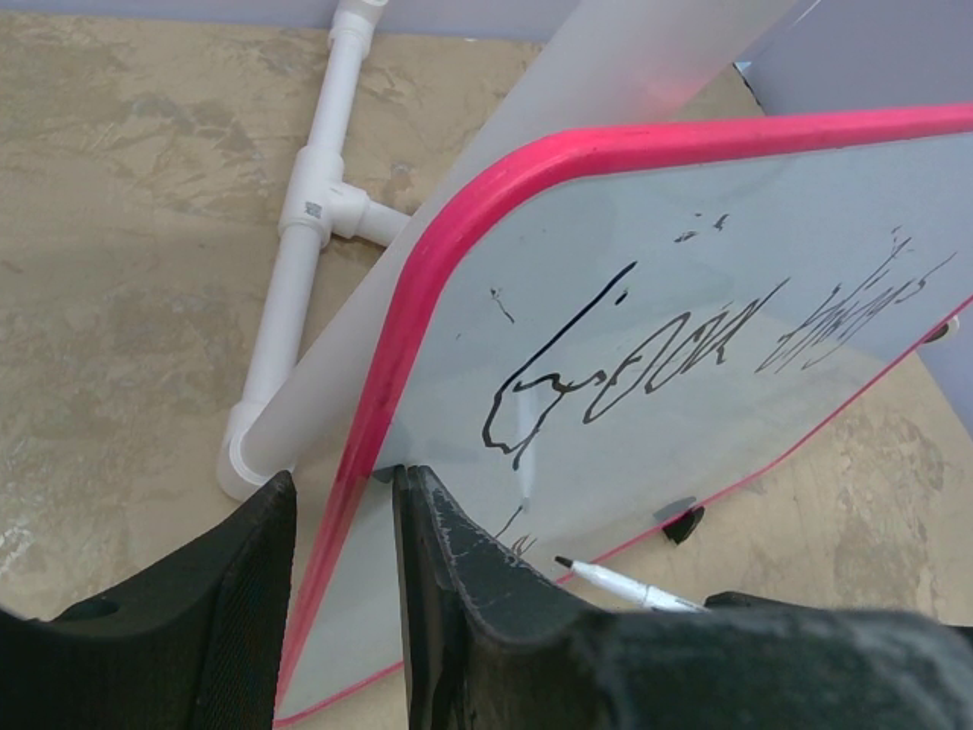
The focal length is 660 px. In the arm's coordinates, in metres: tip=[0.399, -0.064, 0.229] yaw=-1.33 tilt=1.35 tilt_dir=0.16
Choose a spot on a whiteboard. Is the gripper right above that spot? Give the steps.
Whiteboard: at (672, 280)
Going straight down, the gripper lands at: (355, 478)
Offset right in the picture ~ 0.059 m
Offset up in the picture ~ 0.039 m
Picture right, in the arm's axes = (cos(yaw), sin(yaw)) = (cos(-1.33), sin(-1.33)) = (0.238, -0.971)
Picture up, in the arm's axes = (-sin(yaw), cos(yaw)) = (0.971, 0.238)
Move = offset right * picture right + offset up * picture up = 0.059 * (0.238, -0.971) + 0.039 * (0.971, 0.238) = (0.052, -0.048) m
Goal = tip + move = (0.399, -0.064) + (0.052, -0.048) = (0.451, -0.112) m
Length of the move = sqrt(0.052**2 + (-0.048)**2) = 0.071 m
Lined up (within 0.02 m)? 0.071 >= 0.02, so no
